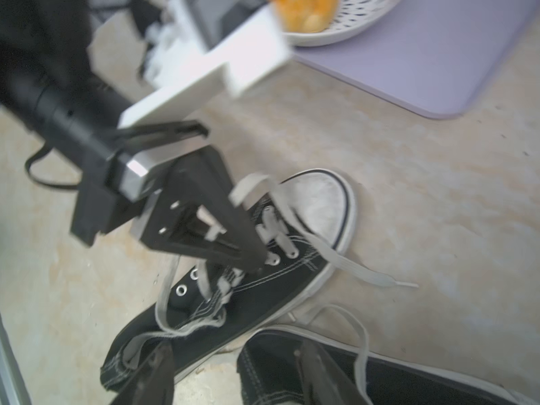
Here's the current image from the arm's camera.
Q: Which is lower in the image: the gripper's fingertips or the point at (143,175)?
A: the gripper's fingertips
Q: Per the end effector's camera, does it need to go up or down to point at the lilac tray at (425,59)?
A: up
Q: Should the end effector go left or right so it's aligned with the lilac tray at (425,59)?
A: right
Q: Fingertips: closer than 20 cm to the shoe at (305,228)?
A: yes
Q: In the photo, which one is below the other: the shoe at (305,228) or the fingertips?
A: the fingertips
